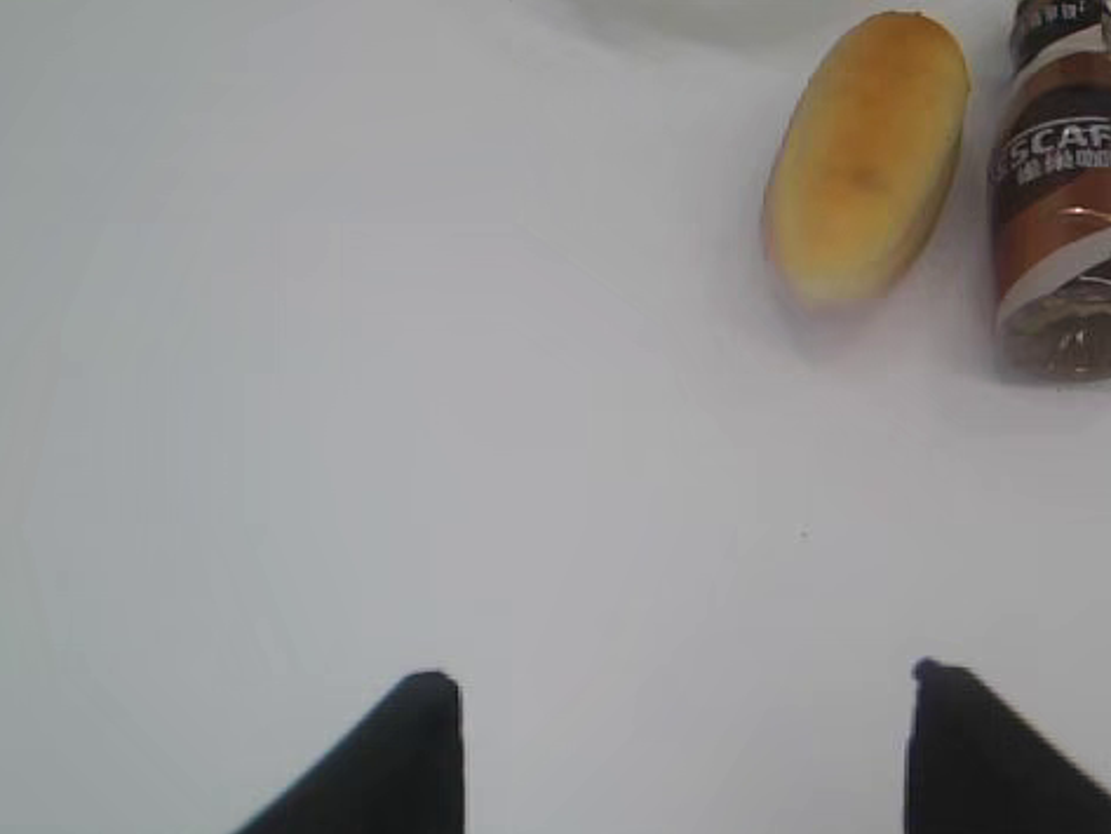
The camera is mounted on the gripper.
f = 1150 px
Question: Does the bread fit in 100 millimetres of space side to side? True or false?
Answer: True.

